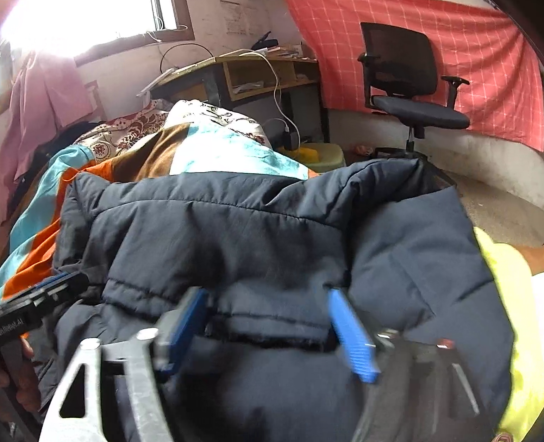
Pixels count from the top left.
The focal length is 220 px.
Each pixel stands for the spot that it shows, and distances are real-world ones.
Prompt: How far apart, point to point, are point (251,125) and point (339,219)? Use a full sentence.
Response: The 3D distance between point (251,125) and point (339,219) comes to 0.390 metres.

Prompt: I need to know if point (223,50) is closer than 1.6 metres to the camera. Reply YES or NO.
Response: YES

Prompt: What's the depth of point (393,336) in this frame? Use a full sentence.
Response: The estimated depth of point (393,336) from the camera is 0.062 metres.

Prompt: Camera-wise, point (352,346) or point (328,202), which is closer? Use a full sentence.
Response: Out of point (352,346) and point (328,202), closest to the camera is point (352,346).

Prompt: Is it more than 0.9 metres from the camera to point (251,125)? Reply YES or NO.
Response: NO

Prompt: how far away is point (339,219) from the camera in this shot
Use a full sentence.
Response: The camera is separated from point (339,219) by 0.145 metres.

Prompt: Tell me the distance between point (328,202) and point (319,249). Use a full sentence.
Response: Measured in 3D, the distance from point (328,202) to point (319,249) is 0.035 metres.

